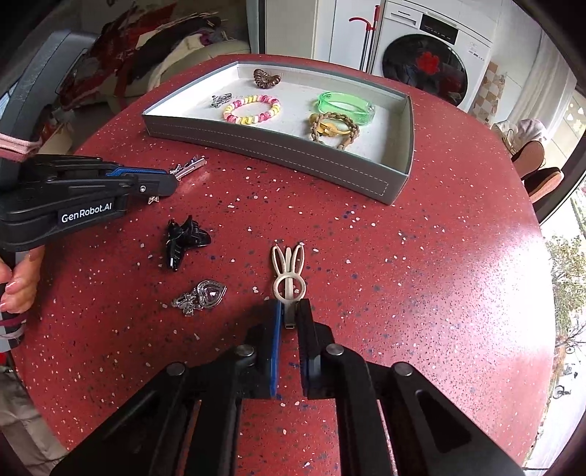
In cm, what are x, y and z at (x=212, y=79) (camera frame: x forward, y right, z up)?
(26.2, -11.6, 26.6)

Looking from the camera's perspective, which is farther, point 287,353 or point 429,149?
point 429,149

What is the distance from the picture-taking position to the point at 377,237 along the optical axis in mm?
158

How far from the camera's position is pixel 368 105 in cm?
22.9

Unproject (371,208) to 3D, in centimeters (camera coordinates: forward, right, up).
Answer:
(17.1, 6.8, 3.4)

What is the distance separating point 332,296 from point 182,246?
10.2 cm

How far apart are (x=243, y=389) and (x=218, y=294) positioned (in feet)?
0.24

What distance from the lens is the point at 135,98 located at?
84.8 cm

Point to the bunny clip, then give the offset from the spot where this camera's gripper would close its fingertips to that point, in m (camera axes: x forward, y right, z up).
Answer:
[288, 275], offset (0.010, 0.000, 0.021)

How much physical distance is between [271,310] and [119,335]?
11.4 cm

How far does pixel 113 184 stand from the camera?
105mm

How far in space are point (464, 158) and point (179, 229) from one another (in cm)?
35.3

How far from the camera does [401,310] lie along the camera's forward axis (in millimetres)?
132

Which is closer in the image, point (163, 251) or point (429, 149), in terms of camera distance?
point (163, 251)

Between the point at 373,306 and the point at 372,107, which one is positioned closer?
the point at 373,306

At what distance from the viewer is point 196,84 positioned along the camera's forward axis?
24.1 cm

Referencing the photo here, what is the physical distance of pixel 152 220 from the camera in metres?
0.16

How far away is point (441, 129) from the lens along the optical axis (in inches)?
10.17

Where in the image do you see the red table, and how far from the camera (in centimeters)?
(403, 275), 14.4 centimeters
